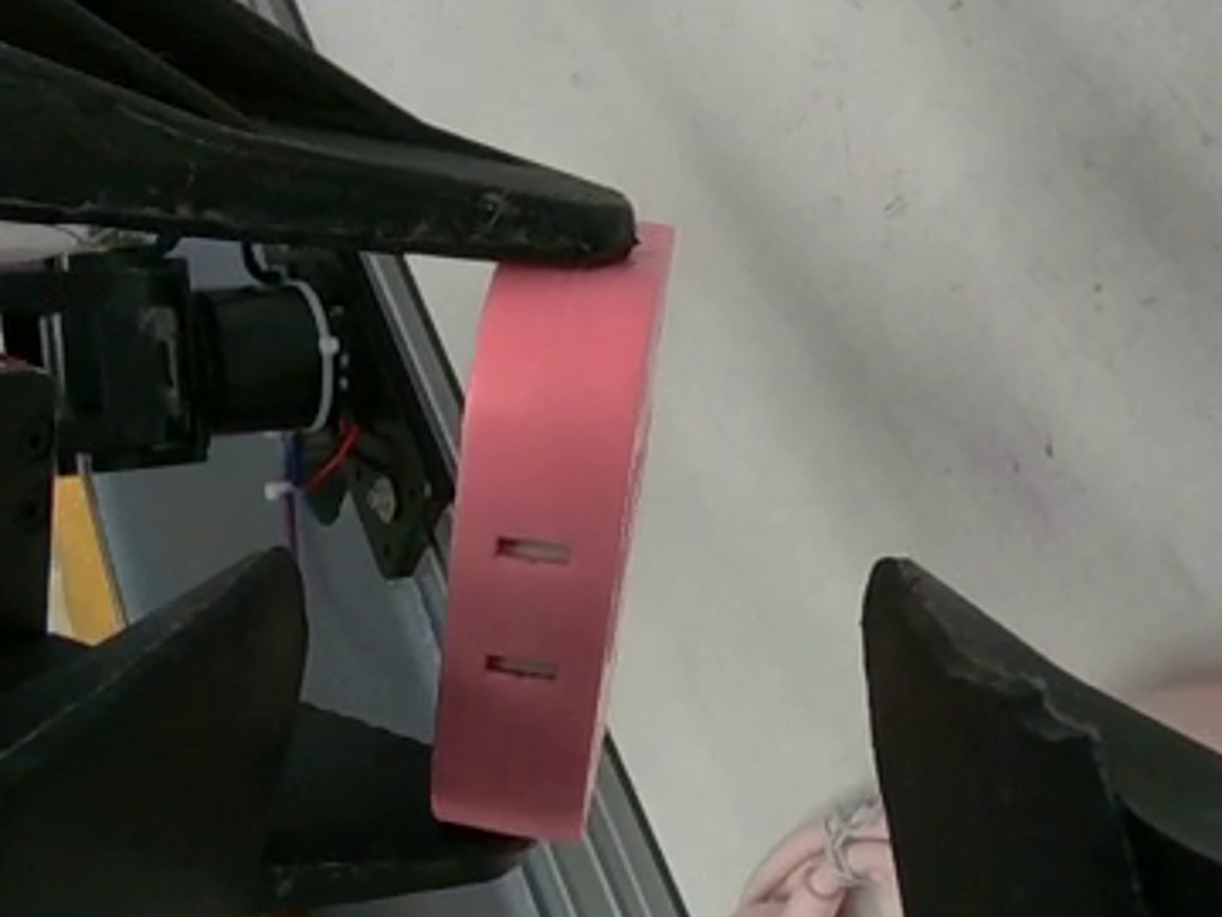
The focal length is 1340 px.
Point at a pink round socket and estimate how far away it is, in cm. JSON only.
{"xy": [558, 399], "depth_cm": 12.5}
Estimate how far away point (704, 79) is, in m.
0.356
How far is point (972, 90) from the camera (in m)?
0.279
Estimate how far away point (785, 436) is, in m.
0.341
